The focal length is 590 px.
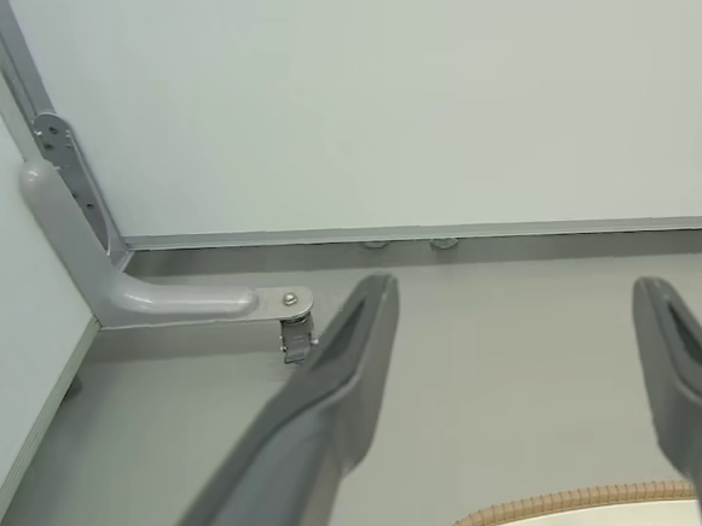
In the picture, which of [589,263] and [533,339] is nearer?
[533,339]

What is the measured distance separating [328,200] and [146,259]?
0.287m

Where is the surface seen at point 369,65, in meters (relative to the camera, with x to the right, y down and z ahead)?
(0.020, -0.199, 0.601)

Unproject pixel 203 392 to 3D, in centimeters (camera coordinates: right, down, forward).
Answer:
(-15.0, 13.7, 67.8)

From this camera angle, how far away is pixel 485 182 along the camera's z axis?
67.5 cm

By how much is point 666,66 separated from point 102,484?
698 millimetres

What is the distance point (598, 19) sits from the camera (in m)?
0.545

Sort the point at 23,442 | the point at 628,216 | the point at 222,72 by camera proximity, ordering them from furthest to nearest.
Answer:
the point at 628,216 > the point at 222,72 > the point at 23,442

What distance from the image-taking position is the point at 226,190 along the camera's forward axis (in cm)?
71.2

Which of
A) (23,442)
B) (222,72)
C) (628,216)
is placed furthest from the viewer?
(628,216)

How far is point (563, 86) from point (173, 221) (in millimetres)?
468

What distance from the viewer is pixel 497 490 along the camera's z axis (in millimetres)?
535

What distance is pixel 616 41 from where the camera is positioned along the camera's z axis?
21.83 inches

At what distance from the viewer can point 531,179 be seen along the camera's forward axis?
66.7 centimetres

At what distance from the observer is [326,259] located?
32.28 inches

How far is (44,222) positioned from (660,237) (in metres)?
0.723

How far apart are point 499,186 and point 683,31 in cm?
25.7

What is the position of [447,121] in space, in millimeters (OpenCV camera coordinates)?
(104, -154, 630)

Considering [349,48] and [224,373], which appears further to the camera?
[224,373]

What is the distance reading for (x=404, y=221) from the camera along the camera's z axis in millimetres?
718

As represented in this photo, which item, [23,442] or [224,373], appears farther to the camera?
[224,373]

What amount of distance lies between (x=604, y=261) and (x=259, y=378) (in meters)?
0.461

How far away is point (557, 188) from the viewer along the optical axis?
2.200 ft
